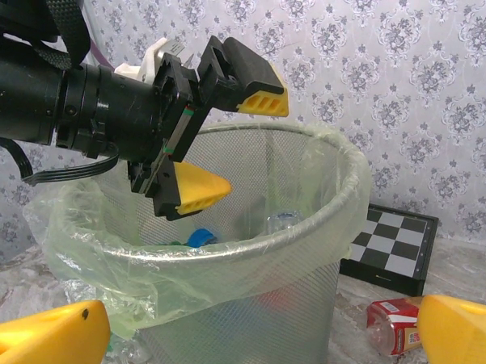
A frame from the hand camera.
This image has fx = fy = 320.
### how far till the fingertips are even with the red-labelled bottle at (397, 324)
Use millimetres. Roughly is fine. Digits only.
207

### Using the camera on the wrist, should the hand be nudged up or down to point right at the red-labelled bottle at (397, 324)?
down

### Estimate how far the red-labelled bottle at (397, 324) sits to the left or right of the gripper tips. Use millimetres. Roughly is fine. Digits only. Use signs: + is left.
-167

